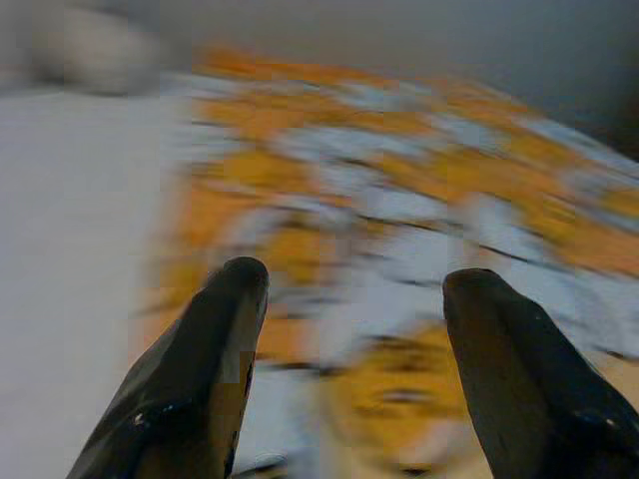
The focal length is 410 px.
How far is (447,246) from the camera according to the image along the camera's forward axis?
45.5 centimetres

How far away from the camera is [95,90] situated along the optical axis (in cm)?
86.1

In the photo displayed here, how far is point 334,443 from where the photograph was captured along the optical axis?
26.1 cm

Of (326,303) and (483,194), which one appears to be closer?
(326,303)

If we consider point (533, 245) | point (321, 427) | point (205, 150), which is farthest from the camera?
point (205, 150)

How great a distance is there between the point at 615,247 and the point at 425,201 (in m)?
0.222

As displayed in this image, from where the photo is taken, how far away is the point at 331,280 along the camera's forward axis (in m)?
0.397

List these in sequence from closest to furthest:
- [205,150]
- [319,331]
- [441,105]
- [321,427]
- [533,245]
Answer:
[321,427], [319,331], [533,245], [205,150], [441,105]

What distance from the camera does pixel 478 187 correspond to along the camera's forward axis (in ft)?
1.887

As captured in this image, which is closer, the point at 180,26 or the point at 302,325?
the point at 302,325

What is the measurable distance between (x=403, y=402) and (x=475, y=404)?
21.8 cm

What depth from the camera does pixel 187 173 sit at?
0.573 meters

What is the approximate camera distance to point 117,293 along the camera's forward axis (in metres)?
0.387

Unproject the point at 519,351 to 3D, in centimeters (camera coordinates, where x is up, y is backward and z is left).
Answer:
(-1.9, -6.8, -3.3)

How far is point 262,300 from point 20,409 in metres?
0.296

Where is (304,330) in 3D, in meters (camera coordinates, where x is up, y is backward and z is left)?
(-0.074, -0.337, 0.016)

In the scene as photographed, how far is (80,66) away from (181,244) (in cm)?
65.1

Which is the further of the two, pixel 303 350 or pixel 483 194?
pixel 483 194

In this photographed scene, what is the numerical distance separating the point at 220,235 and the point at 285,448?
0.839 ft

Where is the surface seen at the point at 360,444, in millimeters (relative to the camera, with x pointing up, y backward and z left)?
(-131, -262, -24)

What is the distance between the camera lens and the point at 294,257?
0.422 metres

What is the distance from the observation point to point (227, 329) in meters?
0.070

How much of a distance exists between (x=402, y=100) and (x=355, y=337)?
67.5cm
